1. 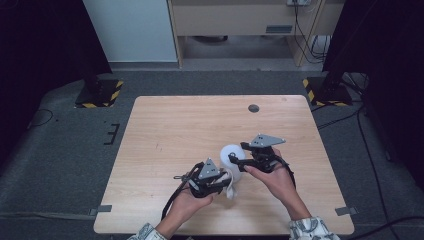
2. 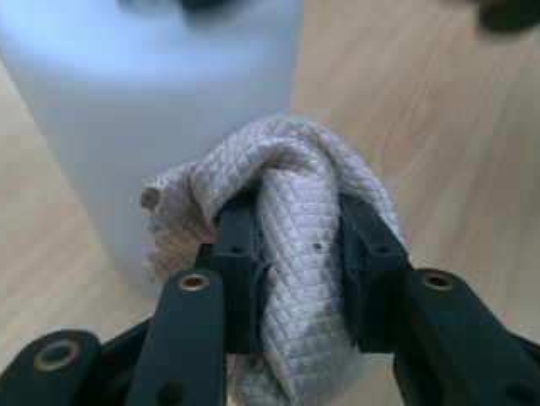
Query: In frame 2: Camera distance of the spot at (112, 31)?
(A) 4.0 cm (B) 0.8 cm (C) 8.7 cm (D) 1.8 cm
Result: C
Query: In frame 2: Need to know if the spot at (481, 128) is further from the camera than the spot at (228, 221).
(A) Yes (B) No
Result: A
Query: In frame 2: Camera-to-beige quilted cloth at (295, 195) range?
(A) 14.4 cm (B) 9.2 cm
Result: B
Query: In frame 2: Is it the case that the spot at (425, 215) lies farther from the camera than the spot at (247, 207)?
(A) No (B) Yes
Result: B
